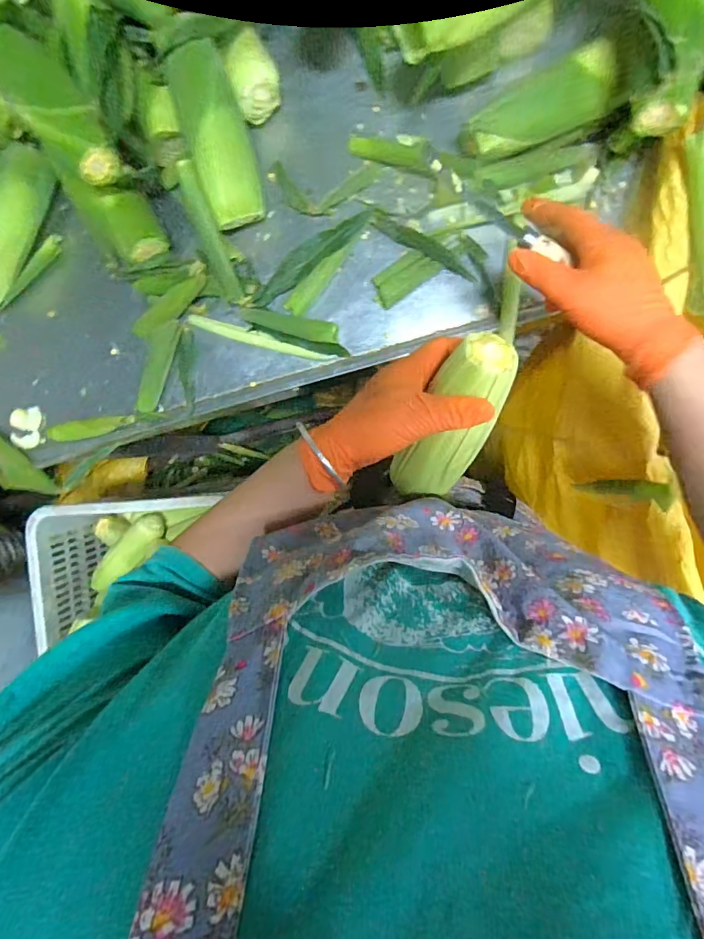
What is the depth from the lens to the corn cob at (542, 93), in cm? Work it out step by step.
Opposite edges: (465, 147), (617, 62)
Physical size parallel to the image plane ≈ 18.5 cm
Size in pixels = sqrt((617 - 465)^2 + (147 - 62)^2) = 174 px
Focal length ≈ 470 px
Distance from the camera = focal length * physical size / size in pixels = 470 * 18.5 / 174 = 50.0 cm
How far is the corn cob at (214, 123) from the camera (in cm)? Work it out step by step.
Opposite edges: (183, 45), (249, 224)
Physical size parallel to the image plane ≈ 21.6 cm
Size in pixels = sqrt((249 - 183)^2 + (224 - 45)^2) = 191 px
Distance from the camera = focal length * physical size / size in pixels = 470 * 21.6 / 191 = 53.2 cm
